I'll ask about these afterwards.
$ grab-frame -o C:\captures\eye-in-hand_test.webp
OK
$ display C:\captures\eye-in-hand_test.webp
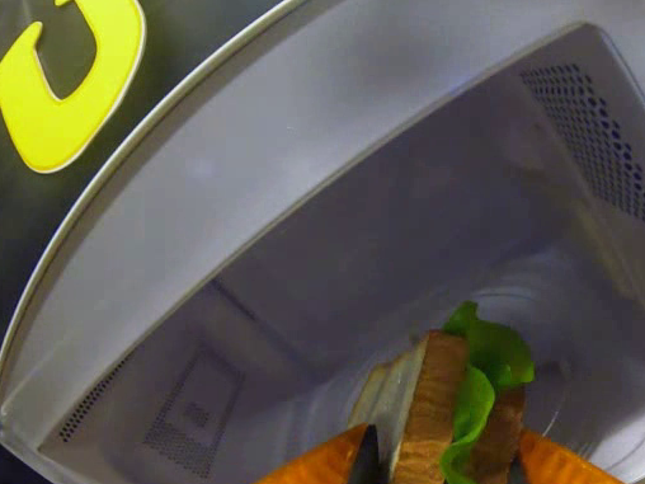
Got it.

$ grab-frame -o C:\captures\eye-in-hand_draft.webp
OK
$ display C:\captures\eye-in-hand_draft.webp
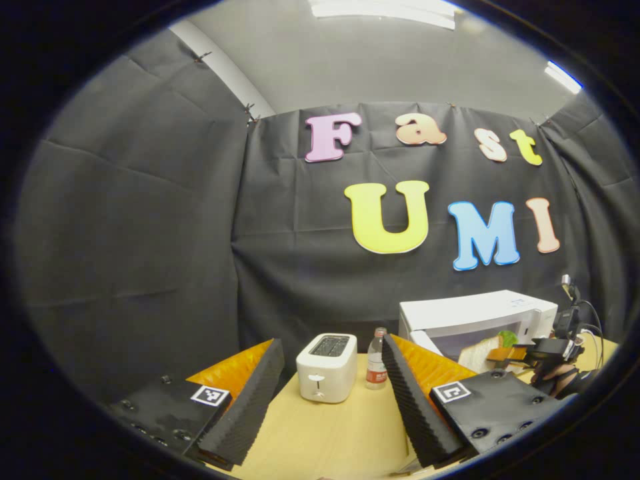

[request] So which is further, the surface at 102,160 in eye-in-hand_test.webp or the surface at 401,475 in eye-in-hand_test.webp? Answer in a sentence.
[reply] Depth comparison of the surface at 102,160 in eye-in-hand_test.webp and the surface at 401,475 in eye-in-hand_test.webp: the farther is the surface at 102,160 in eye-in-hand_test.webp.
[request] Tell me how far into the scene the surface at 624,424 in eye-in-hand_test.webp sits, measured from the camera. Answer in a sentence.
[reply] The distance between the lens and the surface at 624,424 in eye-in-hand_test.webp is 5 in.
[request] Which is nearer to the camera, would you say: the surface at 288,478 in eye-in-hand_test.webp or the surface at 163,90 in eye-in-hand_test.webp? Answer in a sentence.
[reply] In the depth comparison of the surface at 288,478 in eye-in-hand_test.webp and the surface at 163,90 in eye-in-hand_test.webp, the closer one is the surface at 288,478 in eye-in-hand_test.webp.
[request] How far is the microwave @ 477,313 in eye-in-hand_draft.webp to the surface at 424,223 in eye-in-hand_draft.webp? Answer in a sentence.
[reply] The distance of the microwave @ 477,313 in eye-in-hand_draft.webp from the surface at 424,223 in eye-in-hand_draft.webp is about 18 in.
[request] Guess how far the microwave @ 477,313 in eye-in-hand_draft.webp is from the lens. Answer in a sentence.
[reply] The camera is separated from the microwave @ 477,313 in eye-in-hand_draft.webp by 16 in.
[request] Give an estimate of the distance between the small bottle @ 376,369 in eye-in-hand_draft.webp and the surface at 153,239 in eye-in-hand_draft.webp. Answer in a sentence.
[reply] The real-world distance between the small bottle @ 376,369 in eye-in-hand_draft.webp and the surface at 153,239 in eye-in-hand_draft.webp is approximately 31 in.
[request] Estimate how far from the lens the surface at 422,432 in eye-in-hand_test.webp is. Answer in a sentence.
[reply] From the lens, the surface at 422,432 in eye-in-hand_test.webp is about 4 in away.
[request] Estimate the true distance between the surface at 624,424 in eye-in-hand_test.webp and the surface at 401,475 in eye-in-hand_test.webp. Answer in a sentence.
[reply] Taking depth into account, the surface at 624,424 in eye-in-hand_test.webp and the surface at 401,475 in eye-in-hand_test.webp are 5 in apart.
